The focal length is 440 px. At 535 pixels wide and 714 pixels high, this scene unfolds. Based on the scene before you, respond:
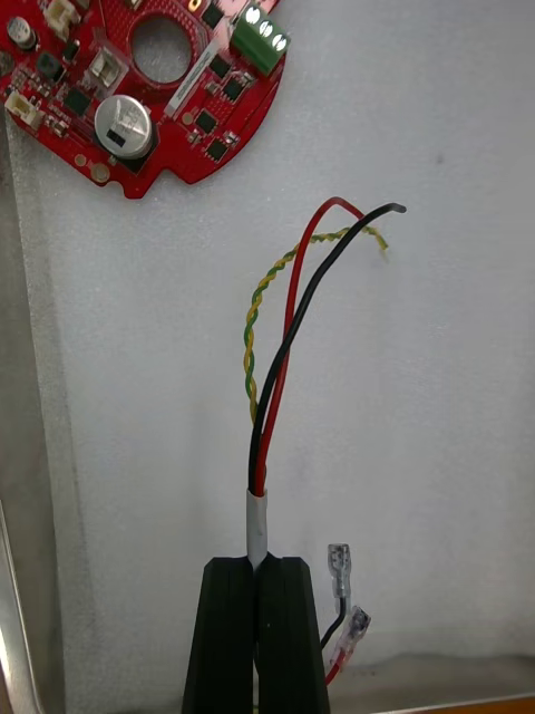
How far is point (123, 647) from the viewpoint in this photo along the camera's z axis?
0.18m

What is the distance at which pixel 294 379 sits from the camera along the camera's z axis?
169mm

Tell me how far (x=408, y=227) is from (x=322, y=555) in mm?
137

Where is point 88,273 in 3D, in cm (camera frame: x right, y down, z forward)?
(-5.9, -2.9, 15.4)

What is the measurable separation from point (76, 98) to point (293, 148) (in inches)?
2.80

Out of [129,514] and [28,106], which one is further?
[129,514]

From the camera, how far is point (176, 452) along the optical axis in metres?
0.17

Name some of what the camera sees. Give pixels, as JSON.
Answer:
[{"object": "cable", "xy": [274, 367]}]

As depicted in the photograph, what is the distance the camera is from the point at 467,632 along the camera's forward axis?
19.7 centimetres

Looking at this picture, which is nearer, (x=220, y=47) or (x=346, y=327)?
(x=220, y=47)

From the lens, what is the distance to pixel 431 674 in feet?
0.61

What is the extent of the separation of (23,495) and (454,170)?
194mm

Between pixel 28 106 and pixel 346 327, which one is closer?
pixel 28 106

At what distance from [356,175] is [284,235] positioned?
33 millimetres

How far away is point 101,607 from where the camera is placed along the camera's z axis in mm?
180

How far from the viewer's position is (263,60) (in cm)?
13.8

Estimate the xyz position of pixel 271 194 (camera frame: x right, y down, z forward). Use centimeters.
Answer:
(0.5, -5.7, 15.4)

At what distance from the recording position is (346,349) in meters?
0.17
